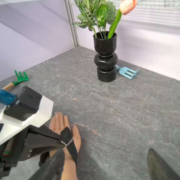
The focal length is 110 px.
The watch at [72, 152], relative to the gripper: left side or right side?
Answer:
left
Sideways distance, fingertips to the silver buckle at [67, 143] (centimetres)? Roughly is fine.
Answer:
left: 7
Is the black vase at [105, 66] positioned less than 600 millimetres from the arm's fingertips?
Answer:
yes
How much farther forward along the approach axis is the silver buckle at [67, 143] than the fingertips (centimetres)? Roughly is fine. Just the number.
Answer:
9
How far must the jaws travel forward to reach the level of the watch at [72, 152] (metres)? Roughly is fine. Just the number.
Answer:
0.10
